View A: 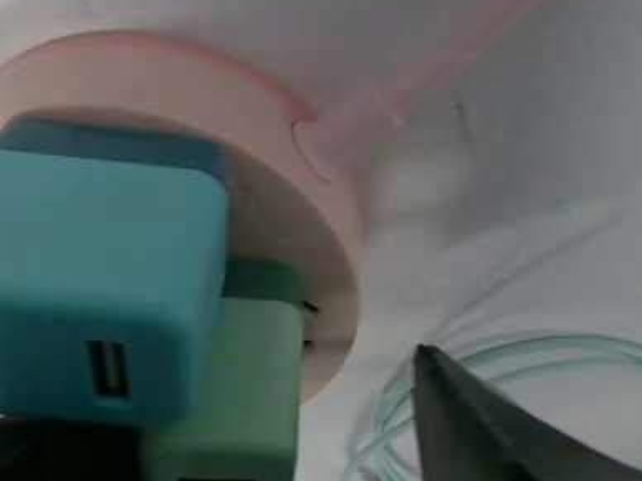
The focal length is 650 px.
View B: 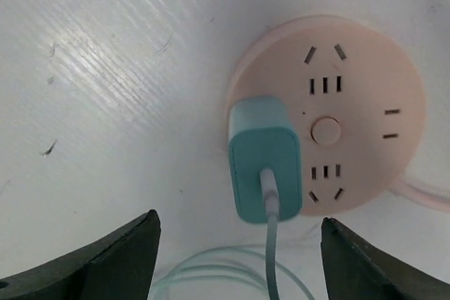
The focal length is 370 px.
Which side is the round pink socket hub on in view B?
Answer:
right
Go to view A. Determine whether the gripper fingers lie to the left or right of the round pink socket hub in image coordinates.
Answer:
right
